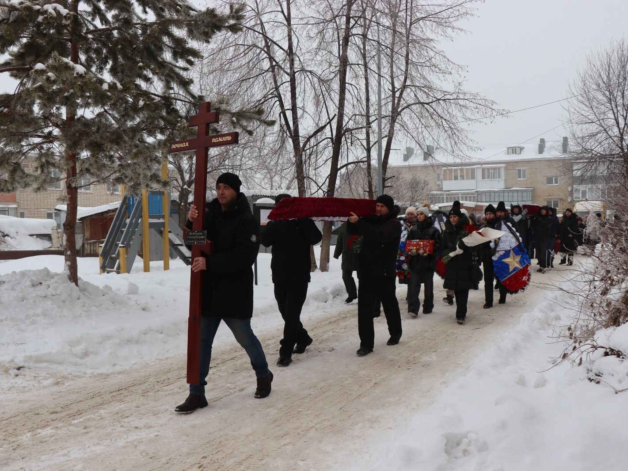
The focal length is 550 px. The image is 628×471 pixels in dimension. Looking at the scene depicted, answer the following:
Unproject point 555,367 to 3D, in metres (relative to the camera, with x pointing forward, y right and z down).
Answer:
(5.22, 2.31, 1.27)

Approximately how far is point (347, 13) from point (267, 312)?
26.4 feet

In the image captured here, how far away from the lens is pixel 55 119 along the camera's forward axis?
8.09 m

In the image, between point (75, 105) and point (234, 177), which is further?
point (75, 105)

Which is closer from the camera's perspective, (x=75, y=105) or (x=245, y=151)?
(x=75, y=105)

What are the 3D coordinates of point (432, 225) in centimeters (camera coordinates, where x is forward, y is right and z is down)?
(958, 208, -17)

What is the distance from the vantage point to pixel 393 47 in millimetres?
14323

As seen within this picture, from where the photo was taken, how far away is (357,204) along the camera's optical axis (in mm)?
6973

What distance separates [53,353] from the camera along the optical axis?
641cm

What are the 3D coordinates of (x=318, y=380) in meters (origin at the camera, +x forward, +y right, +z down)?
(5.82, 0.05, 1.54)

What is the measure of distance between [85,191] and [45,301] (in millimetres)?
33495

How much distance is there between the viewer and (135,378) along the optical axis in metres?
5.92

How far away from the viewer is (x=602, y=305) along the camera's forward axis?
16.9 feet

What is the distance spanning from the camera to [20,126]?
24.6 feet

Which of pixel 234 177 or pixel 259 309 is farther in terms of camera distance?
pixel 259 309

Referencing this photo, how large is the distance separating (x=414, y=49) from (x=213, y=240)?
11.7m

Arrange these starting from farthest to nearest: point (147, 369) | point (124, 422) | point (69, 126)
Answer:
point (69, 126), point (147, 369), point (124, 422)

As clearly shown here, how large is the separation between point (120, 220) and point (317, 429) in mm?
12131

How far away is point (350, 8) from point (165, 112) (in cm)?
718

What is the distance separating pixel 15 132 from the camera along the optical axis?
7.64 meters

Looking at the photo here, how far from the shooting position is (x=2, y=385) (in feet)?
18.5

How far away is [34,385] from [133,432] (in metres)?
1.96

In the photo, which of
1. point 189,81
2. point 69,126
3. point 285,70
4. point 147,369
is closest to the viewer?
point 147,369
